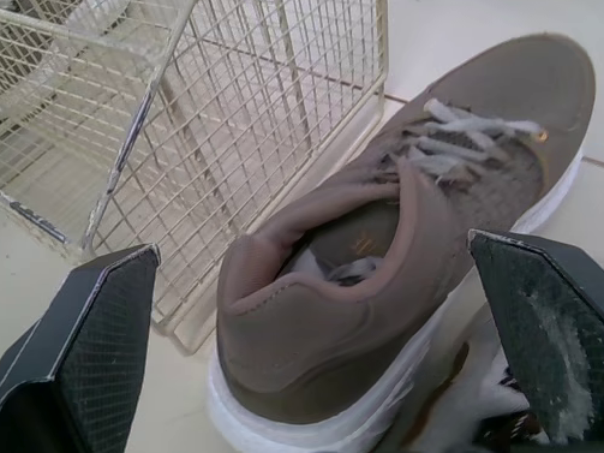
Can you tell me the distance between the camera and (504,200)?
6.66 inches

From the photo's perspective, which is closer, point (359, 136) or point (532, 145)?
point (532, 145)

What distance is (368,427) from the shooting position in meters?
0.154

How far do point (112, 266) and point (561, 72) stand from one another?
200 millimetres

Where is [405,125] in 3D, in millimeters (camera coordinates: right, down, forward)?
(41, -40, 191)

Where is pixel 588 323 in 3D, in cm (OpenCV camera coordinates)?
(4.1, 1.4, 6.7)

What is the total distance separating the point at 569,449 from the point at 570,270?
34 mm

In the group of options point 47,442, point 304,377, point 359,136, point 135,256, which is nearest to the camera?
point 47,442

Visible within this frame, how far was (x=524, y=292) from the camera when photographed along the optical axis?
0.084 metres

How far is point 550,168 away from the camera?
18.1 cm

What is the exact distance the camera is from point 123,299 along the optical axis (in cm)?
8.0

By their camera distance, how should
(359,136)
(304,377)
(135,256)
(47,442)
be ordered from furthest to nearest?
(359,136) → (304,377) → (135,256) → (47,442)

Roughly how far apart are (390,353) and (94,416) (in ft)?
0.328

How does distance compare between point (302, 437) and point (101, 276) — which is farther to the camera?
point (302, 437)

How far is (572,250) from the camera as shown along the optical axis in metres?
0.080

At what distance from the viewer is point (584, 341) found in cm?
6.8

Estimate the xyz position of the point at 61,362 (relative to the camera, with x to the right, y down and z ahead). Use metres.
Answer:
(-0.031, 0.018, 0.059)

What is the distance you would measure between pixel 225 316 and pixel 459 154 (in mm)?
102

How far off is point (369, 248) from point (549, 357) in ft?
0.269

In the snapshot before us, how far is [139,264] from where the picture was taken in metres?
0.091

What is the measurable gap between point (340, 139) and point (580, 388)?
22.1cm

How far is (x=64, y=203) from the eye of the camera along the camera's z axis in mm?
317
